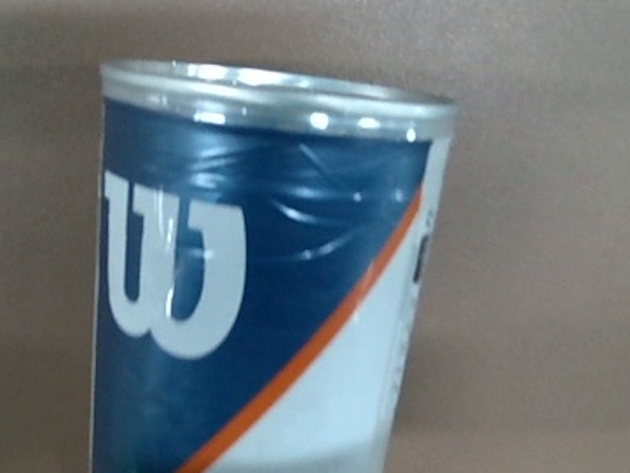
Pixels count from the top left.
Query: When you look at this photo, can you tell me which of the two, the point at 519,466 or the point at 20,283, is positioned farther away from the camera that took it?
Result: the point at 519,466
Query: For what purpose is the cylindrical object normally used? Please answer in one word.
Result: Storage
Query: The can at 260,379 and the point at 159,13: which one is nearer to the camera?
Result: the can at 260,379
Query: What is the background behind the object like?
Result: A plain brownish surface
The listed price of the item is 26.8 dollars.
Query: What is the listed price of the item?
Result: The listed price of the item is 26.8 dollars.
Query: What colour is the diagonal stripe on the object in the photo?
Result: The diagonal stripe is orange.
